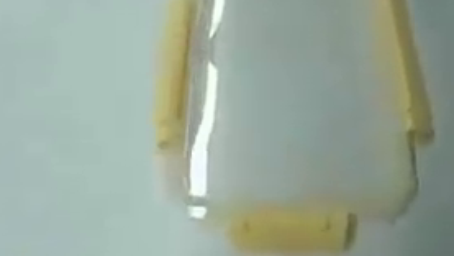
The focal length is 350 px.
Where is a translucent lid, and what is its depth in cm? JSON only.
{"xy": [295, 125], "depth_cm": 20.1}
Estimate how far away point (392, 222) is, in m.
0.171
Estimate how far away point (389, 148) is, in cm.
18.4
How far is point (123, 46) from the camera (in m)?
0.255
